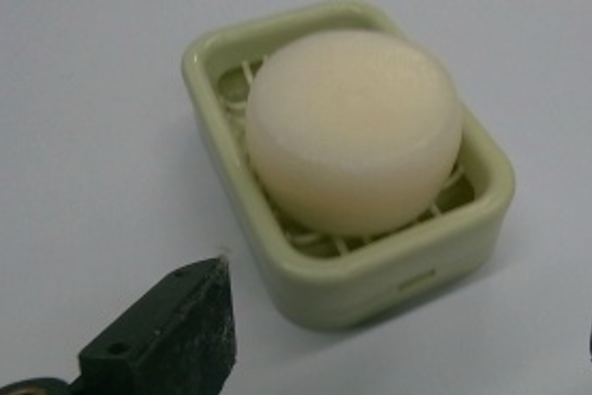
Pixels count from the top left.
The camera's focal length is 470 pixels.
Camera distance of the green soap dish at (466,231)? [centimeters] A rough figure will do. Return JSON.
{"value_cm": 14}
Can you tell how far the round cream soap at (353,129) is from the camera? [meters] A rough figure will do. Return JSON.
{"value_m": 0.13}
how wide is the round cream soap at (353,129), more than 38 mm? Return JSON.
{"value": true}
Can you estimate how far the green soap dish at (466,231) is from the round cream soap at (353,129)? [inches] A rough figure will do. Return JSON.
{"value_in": 2}
